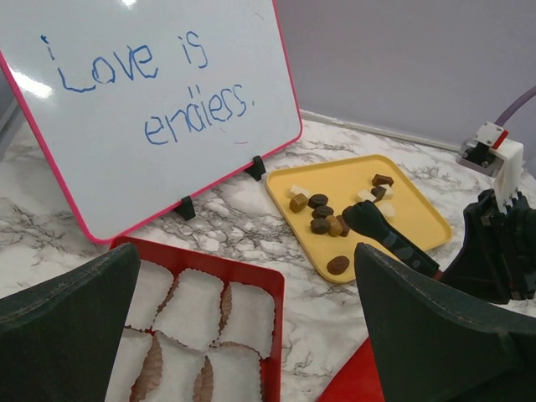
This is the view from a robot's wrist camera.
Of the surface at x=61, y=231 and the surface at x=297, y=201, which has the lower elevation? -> surface at x=61, y=231
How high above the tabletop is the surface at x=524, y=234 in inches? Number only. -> 9.1
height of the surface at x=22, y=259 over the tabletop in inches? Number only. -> 0.0
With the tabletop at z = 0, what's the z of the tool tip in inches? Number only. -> 11.5
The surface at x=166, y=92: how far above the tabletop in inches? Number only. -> 5.2
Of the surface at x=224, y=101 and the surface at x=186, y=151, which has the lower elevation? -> surface at x=186, y=151
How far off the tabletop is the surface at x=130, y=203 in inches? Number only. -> 1.8
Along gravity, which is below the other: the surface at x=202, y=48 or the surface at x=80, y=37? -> surface at x=202, y=48
